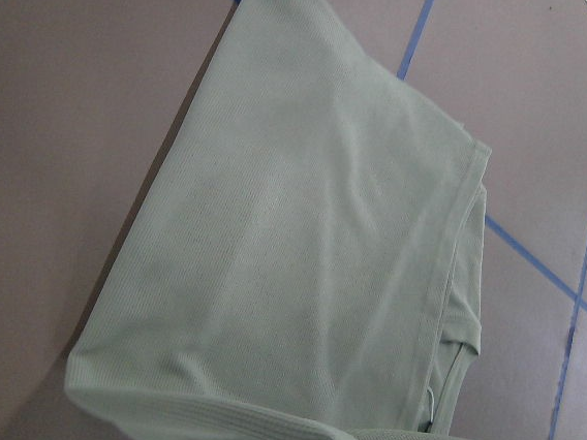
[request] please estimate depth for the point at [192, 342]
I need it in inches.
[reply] 13.1 inches
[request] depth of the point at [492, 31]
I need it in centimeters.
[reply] 55.6 centimeters
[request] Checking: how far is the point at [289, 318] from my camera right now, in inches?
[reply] 15.0 inches
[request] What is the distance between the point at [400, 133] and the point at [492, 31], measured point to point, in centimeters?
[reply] 21.3 centimeters
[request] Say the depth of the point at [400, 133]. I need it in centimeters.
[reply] 45.9 centimeters
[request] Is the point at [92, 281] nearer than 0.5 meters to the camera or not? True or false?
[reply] true
